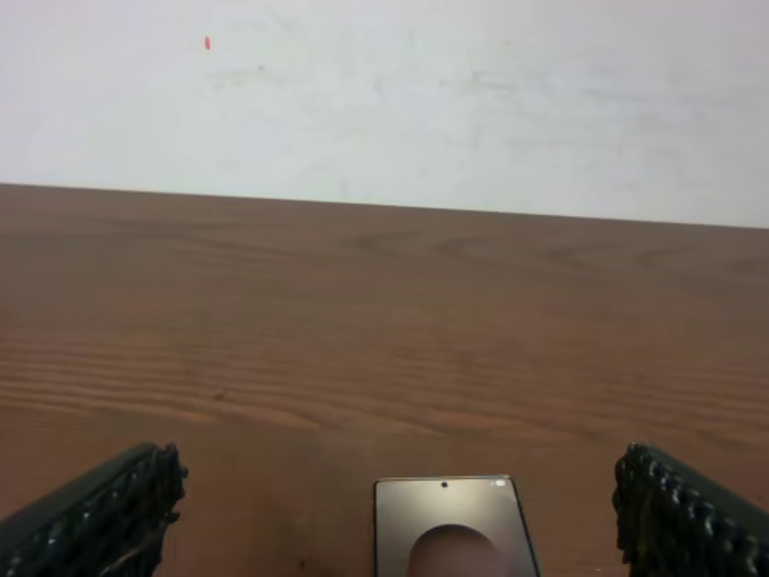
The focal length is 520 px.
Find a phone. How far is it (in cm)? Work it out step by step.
Position in the image: (450, 528)
Edges: (375, 526), (526, 526)
Size in the image = 526 - 375 = 151 px
True size: about 7.5 cm
Depth = focal length * true size / size in the image = 520 * 7.5 / 151 = 25.8 cm
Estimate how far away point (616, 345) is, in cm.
40.8
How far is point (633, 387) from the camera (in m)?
0.37
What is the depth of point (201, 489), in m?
0.28
